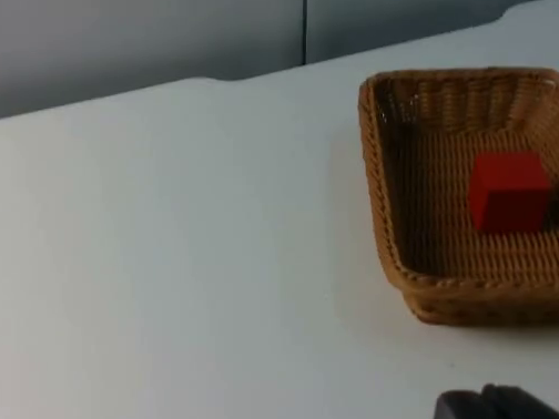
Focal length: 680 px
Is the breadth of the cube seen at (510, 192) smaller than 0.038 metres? No.
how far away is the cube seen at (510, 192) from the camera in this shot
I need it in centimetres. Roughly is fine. 55 centimetres.
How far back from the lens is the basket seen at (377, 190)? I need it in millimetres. 561 millimetres.
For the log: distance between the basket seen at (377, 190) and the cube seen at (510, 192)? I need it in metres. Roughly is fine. 0.10 metres.
